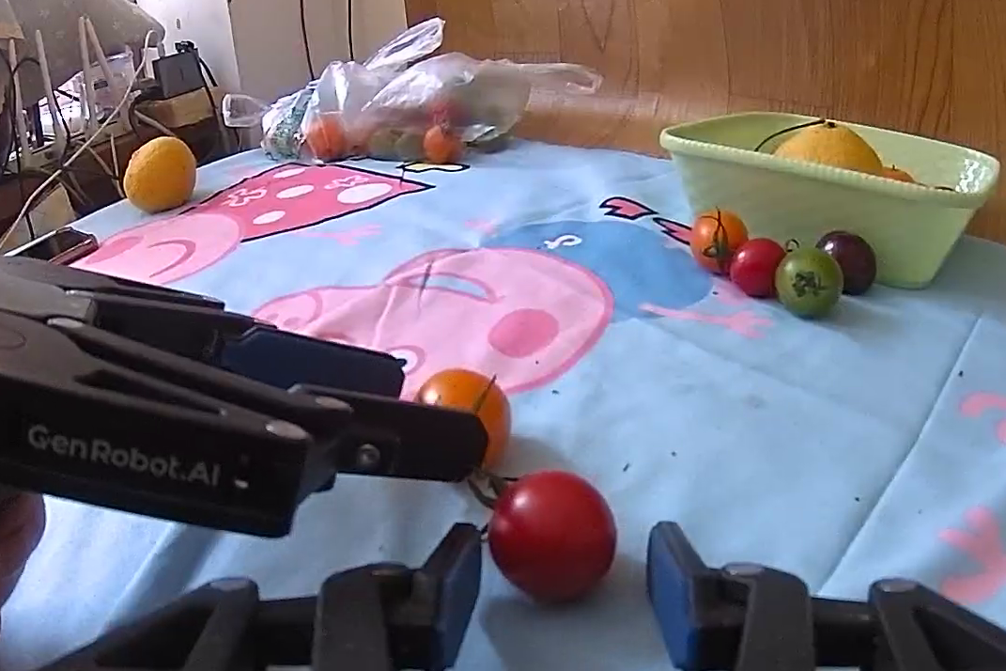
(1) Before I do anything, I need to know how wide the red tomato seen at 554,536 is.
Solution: 26 mm
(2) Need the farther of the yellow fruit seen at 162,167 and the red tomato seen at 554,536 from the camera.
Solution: the yellow fruit
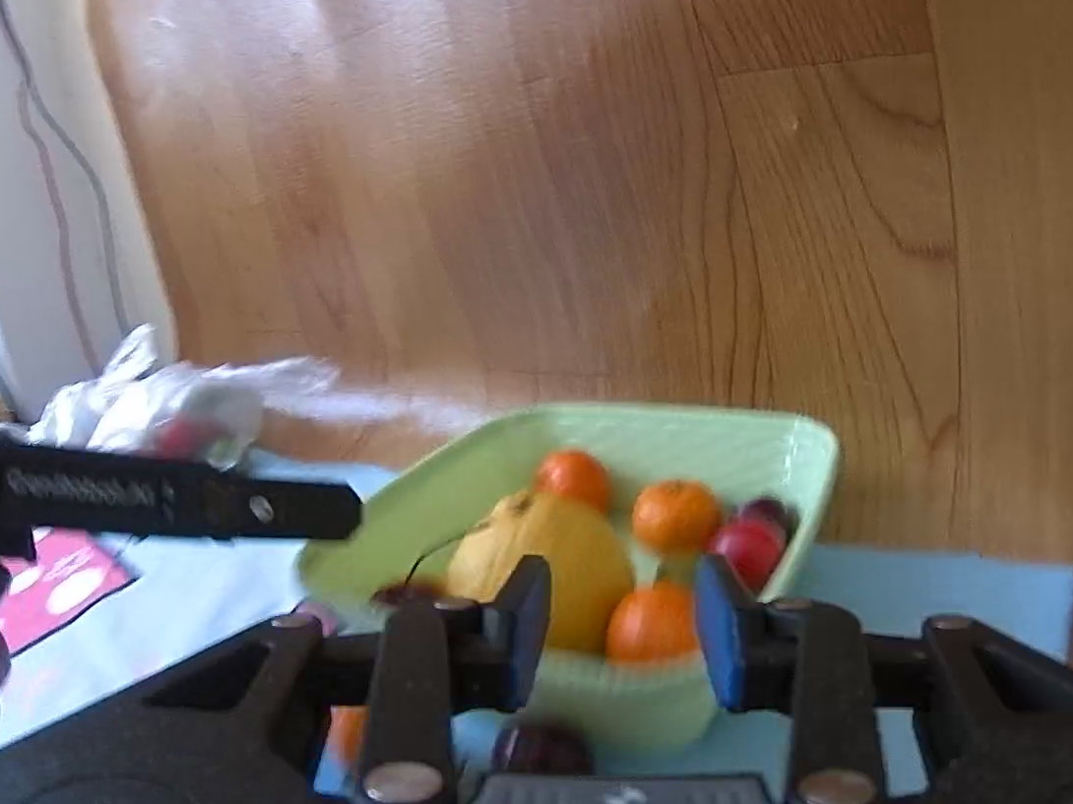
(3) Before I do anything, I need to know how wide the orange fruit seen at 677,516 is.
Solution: 36 mm
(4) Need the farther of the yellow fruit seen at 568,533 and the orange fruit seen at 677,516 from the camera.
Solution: the orange fruit
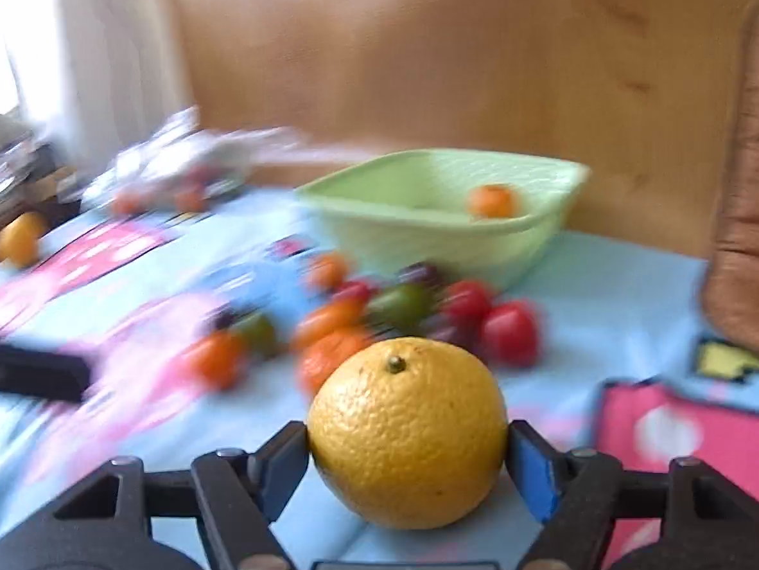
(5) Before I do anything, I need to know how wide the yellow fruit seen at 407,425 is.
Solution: 52 mm
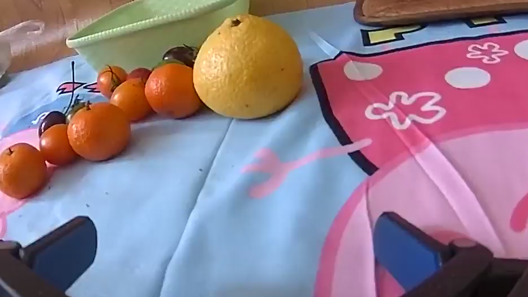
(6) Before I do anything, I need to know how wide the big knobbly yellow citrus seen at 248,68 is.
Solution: 62 mm
